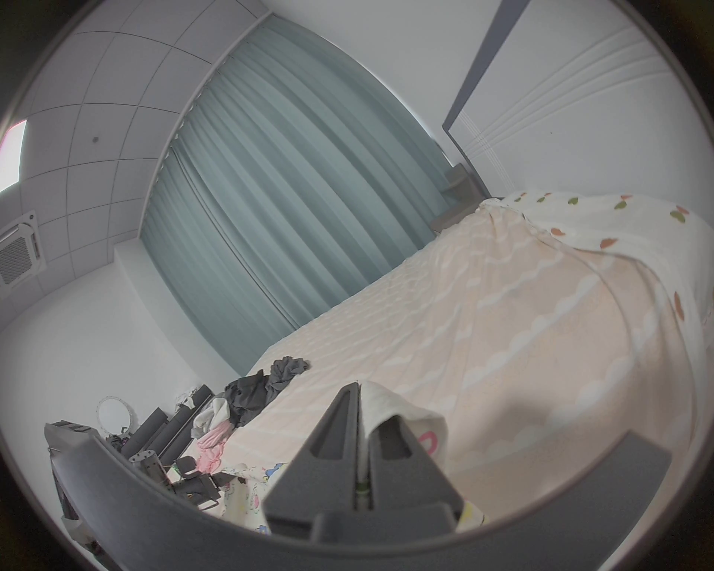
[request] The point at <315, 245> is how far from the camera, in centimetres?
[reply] 140
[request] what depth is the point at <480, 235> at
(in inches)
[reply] 14
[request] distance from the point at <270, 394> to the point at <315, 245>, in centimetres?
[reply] 104
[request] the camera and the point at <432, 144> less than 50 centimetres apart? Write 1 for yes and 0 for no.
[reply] 0
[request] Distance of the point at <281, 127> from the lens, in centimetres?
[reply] 111
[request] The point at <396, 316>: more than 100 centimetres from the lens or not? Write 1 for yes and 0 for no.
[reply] 0
